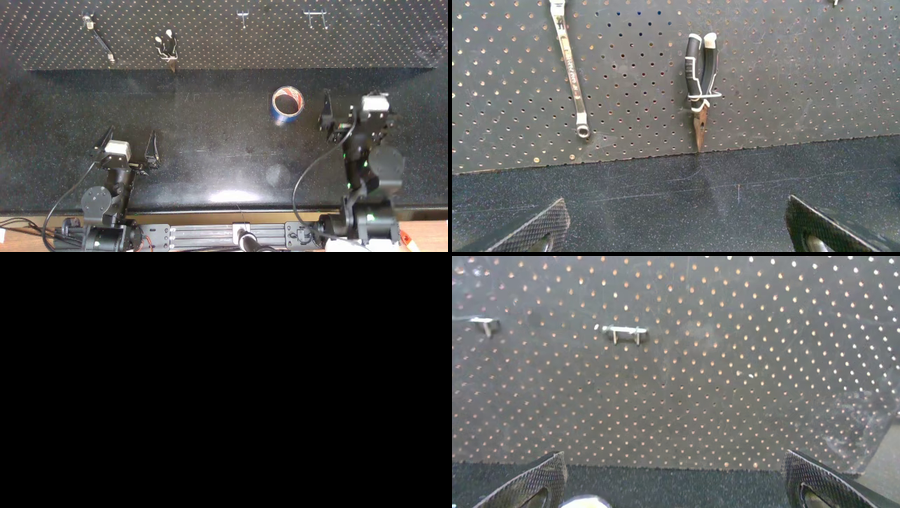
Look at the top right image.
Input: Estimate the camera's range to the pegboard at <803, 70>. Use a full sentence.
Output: The estimated depth of the pegboard at <803, 70> from the camera is 13.5 inches.
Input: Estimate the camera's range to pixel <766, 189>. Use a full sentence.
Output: The estimated depth of pixel <766, 189> from the camera is 11.9 inches.
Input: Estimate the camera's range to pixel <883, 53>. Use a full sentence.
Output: The estimated depth of pixel <883, 53> from the camera is 13.7 inches.
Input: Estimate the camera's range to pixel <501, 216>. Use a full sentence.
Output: The estimated depth of pixel <501, 216> from the camera is 10.6 inches.
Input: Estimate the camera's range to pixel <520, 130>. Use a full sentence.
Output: The estimated depth of pixel <520, 130> from the camera is 12.6 inches.
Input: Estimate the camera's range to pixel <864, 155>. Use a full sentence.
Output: The estimated depth of pixel <864, 155> from the camera is 14.3 inches.
